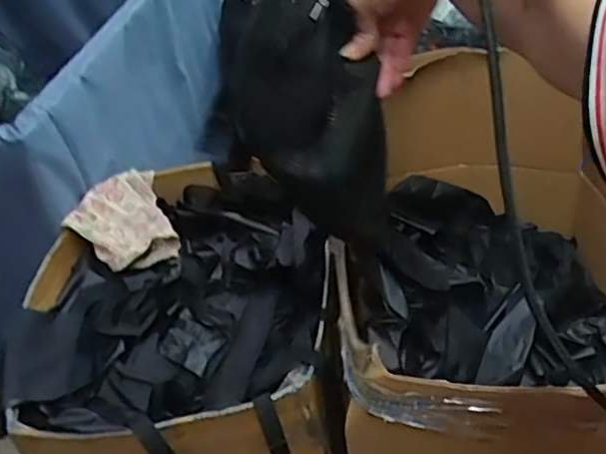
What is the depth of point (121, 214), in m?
0.93
